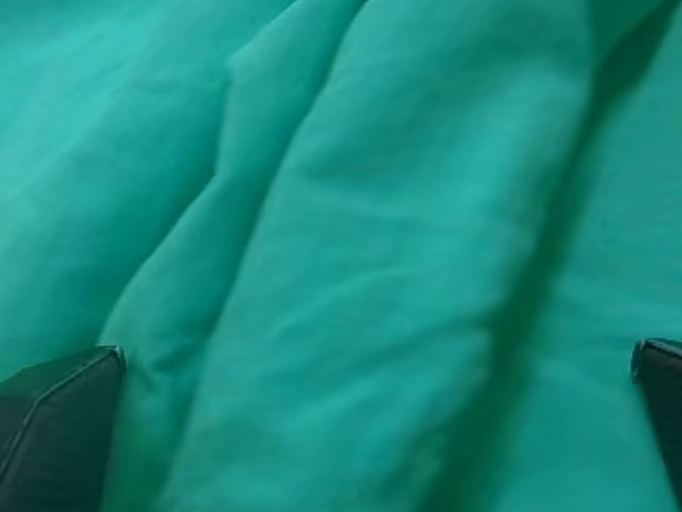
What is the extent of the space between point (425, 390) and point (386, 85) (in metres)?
0.04

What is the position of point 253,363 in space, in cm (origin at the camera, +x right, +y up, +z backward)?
(-1.0, -1.2, -8.5)

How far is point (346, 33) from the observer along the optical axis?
0.328 ft

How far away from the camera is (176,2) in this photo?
11.3 centimetres

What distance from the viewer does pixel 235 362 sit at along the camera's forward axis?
0.283 feet

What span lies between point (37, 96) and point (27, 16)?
1.9 centimetres

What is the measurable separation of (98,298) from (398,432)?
0.04m

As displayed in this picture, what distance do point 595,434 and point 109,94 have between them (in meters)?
0.08

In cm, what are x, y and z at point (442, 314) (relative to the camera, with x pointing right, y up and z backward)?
(1.1, -0.7, -8.6)

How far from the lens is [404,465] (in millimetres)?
82

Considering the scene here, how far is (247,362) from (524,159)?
0.04 metres

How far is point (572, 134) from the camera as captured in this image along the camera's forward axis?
0.10 meters

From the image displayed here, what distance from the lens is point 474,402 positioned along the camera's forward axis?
88 millimetres

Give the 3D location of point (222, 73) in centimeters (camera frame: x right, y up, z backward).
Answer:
(-1.7, 2.6, -10.6)

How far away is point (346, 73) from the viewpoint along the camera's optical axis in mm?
94

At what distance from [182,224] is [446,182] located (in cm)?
3.3

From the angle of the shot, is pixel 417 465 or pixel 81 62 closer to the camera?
pixel 417 465

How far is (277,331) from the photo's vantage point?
8.6 centimetres

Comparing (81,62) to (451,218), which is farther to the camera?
(81,62)

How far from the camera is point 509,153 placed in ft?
0.30

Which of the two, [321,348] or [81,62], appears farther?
[81,62]
